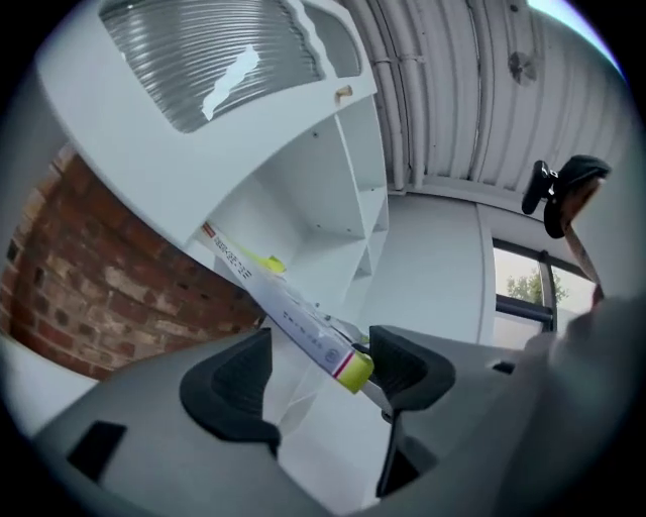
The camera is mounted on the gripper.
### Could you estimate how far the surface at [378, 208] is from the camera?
Roughly 586 millimetres

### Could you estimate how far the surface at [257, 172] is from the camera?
Roughly 378 millimetres

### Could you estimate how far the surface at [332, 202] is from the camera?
Roughly 435 millimetres

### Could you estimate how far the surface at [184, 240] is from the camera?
Roughly 91 millimetres

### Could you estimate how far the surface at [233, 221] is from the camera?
Roughly 360 millimetres

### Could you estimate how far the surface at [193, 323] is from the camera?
Roughly 359 millimetres

